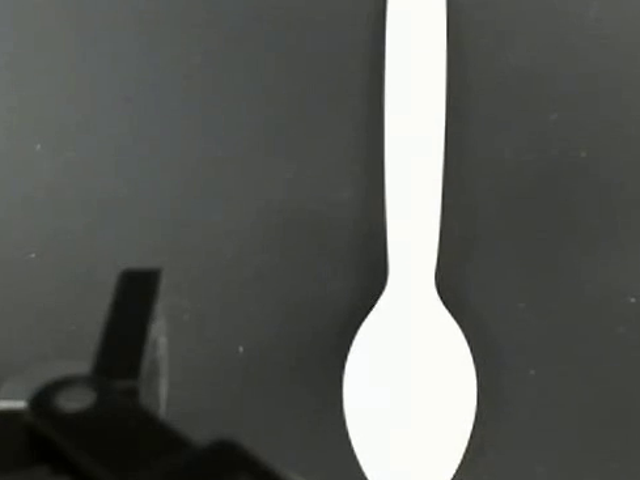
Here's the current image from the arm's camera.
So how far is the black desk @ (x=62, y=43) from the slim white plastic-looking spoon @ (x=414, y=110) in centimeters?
8.4 centimetres

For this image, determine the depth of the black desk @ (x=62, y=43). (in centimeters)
Somewhere near 22.1 centimetres.

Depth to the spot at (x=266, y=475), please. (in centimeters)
9.5 centimetres.

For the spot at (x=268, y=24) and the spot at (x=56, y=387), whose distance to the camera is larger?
I think the spot at (x=268, y=24).

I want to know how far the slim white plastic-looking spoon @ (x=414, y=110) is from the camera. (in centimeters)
Roughly 22.1 centimetres from the viewpoint.

